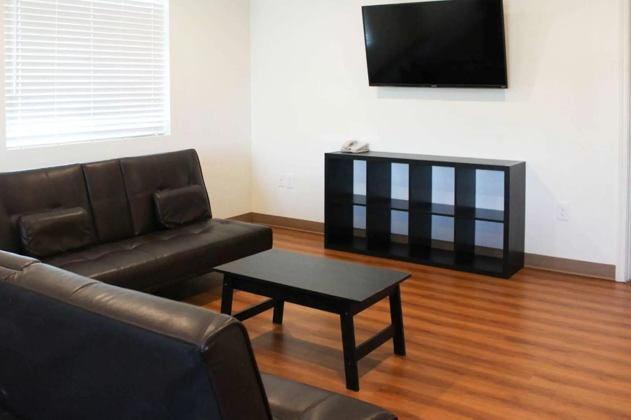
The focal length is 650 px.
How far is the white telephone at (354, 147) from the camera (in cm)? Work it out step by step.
Opposite edges: (341, 145), (369, 147)
True size across the view ≈ 24.9 cm
Size in pixels = √((369 − 341)² + (147 − 145)²) = 28 px
Depth = focal length × true size ÷ size in pixels = 650 × 24.9 ÷ 28 = 578.0 cm
